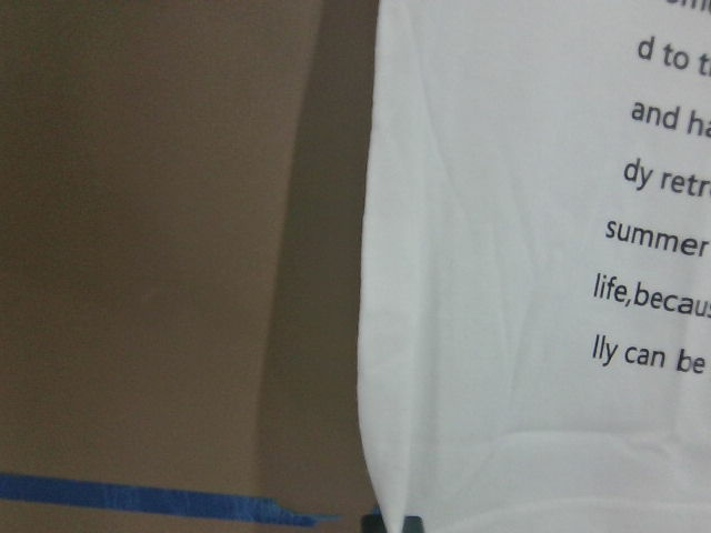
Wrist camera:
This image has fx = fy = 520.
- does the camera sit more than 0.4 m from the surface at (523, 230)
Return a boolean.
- false
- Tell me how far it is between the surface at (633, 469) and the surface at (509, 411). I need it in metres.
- approximately 0.057 m
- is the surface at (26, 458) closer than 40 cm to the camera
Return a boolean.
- true
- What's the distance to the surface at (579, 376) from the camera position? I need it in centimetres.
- approximately 19.4 cm
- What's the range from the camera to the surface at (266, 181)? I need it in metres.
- approximately 0.178 m
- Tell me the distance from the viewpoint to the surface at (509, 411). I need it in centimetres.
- approximately 19.3 cm
